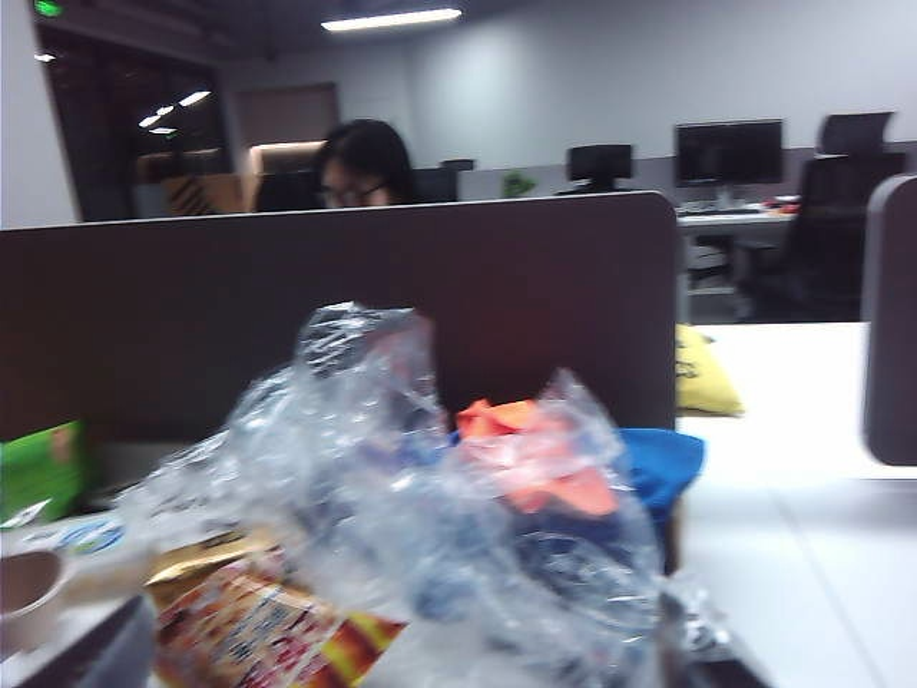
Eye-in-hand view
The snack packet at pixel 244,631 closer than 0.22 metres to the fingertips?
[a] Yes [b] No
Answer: [b] No
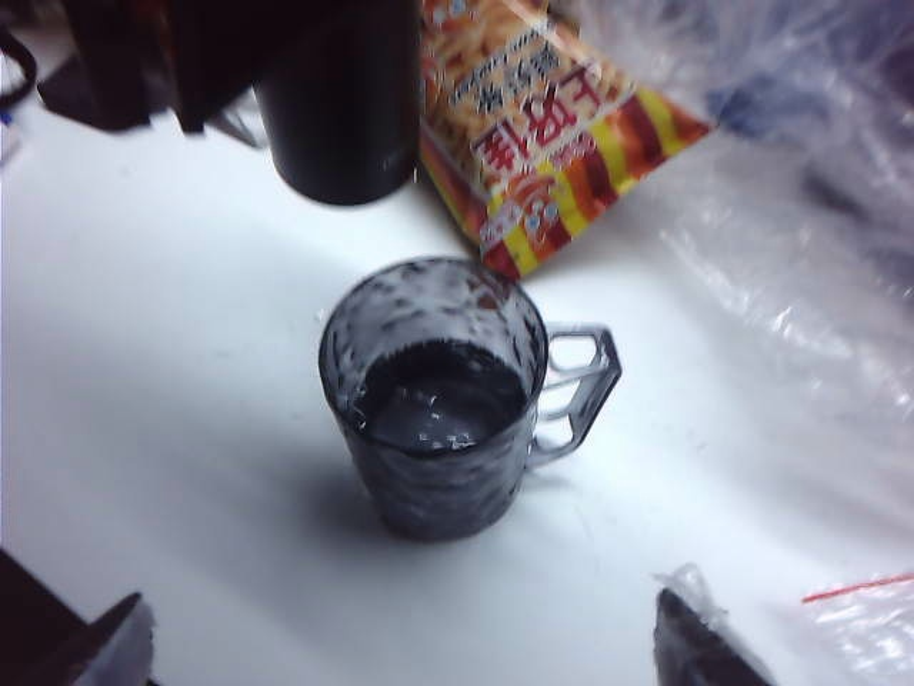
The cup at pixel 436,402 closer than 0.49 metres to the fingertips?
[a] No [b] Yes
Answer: [b] Yes
